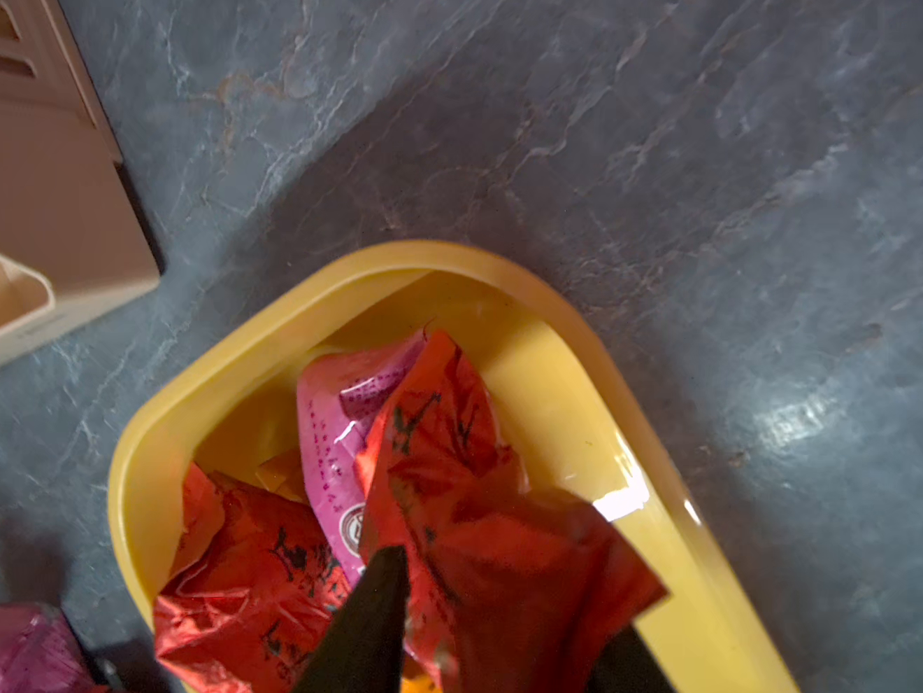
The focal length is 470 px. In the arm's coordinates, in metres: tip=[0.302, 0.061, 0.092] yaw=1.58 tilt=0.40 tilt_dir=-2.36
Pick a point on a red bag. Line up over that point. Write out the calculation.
Red bag: pixel (255, 590)
Going straight down, the gripper lands at: (476, 578)
Offset right in the image ~ -0.072 m
Offset up in the image ~ -0.034 m
Image right, in the arm's axes = (cos(yaw), sin(yaw)) = (cos(1.58), sin(1.58)) = (-0.009, 1.000)
Image up, in the arm's axes = (-sin(yaw), cos(yaw)) = (-1.000, -0.009)
Move = offset right * image right + offset up * image up = -0.072 * (-0.009, 1.000) + (-0.034) * (-1.000, -0.009) = (0.035, -0.072) m
New position = tip + move = (0.302, 0.061) + (0.035, -0.072) = (0.337, -0.011) m
Distance to move = sqrt(0.035**2 + (-0.072)**2) = 0.080 m
Lined up before moving (within 0.02 m)? 0.080 >= 0.02, so no
